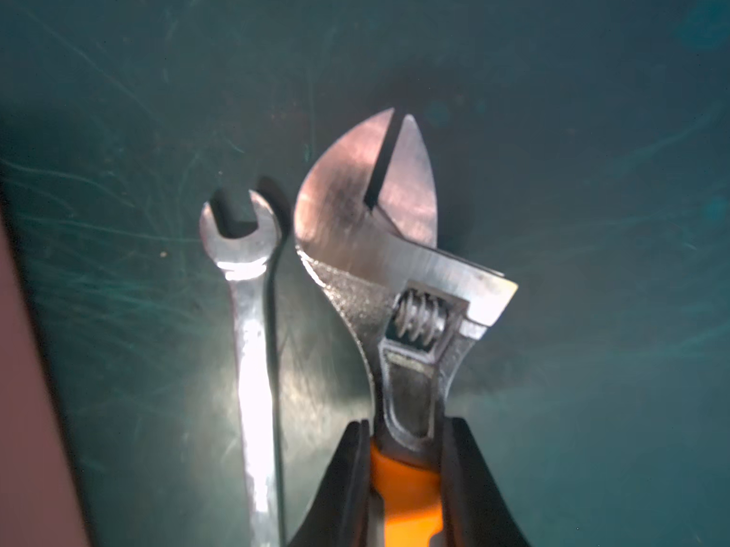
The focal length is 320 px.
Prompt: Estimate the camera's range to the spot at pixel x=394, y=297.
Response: around 3.3 inches

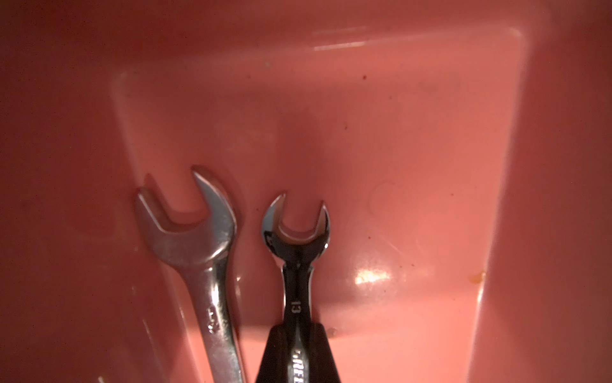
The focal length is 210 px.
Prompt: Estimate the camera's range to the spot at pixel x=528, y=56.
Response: around 2.5 inches

